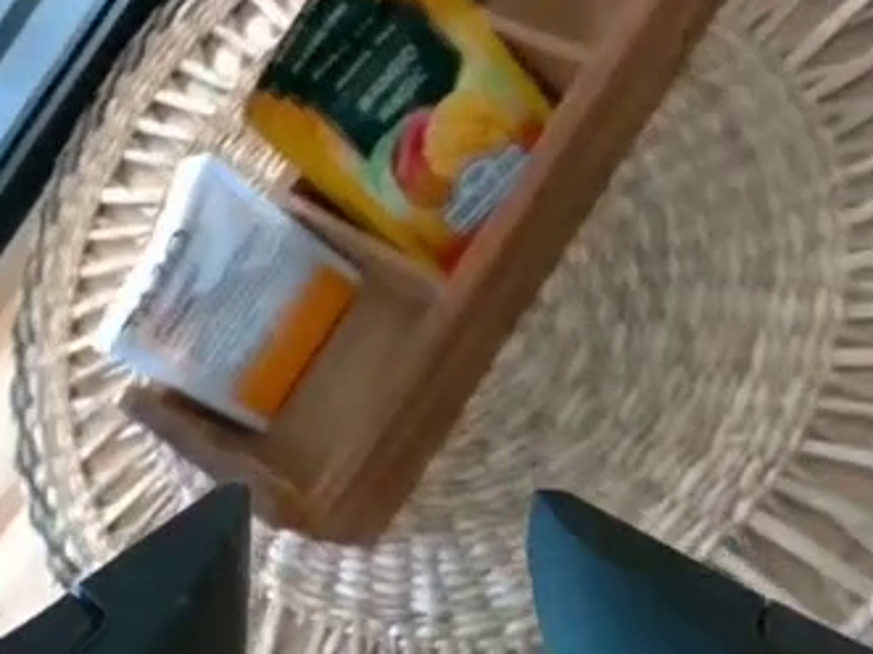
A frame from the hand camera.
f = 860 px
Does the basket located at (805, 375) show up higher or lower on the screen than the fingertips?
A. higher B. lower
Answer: A
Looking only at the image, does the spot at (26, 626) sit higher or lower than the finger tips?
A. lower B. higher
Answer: A
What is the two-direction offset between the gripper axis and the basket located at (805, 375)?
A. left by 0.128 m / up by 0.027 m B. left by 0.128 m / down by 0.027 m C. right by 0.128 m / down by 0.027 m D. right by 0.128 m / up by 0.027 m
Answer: C
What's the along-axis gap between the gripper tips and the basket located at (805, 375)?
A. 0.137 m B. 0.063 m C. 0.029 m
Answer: A
